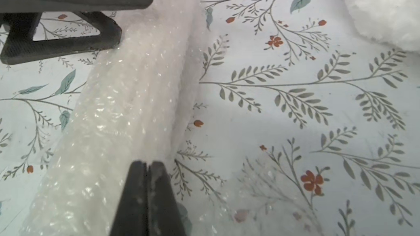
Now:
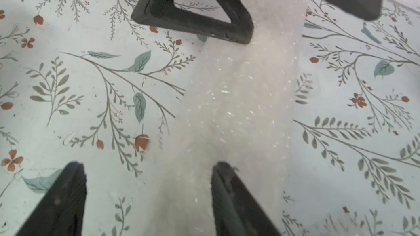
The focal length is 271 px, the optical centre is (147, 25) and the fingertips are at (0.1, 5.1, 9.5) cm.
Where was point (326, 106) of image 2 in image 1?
[242, 58]
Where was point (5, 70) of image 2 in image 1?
out of view
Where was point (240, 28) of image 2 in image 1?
[104, 36]
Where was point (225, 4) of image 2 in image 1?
[88, 20]
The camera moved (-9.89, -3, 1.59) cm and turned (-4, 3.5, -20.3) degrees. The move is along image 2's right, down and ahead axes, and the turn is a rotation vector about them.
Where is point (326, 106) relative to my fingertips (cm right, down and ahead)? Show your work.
Match in image 1: (242, 58)
Lens distortion: small
Without the rotation = (242, 58) rotated by (4, -3.5, 20.3) degrees = (210, 66)
Parallax in x = 210 − 326 = -116 px
Pixels from centre = 210 − 147 = 63 px
Depth = (focal length × move right − pixels from centre × move ahead) / parallax = (271 × (-9.89) − 63 × 1.59) / (-116) = (-2680.19 − 100.17) / (-116) = -2780.36 / (-116) = 24.0 cm
Right of the camera ≈ 15.8 cm
Down from the camera ≈ 6.8 cm
From the fingertips = (right, down, depth) − fingertips = (15.8, 6.8, 24.0) − (0.1, 5.1, 9.5) = (15.7, 1.7, 14.5) cm
Is that point where the fingertips would close? no
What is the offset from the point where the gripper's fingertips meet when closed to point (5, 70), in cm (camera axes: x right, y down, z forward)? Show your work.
Match in image 1: out of view, so can't triangulate
Depth by eye ≈ 22.1 cm
Right of the camera ≈ -11.6 cm
Down from the camera ≈ 3.5 cm
From the fingertips = (right, down, depth) − fingertips = (-11.6, 3.5, 22.1) − (0.1, 5.1, 9.5) = (-11.7, -1.6, 12.6) cm
Is that point where the fingertips would close? no
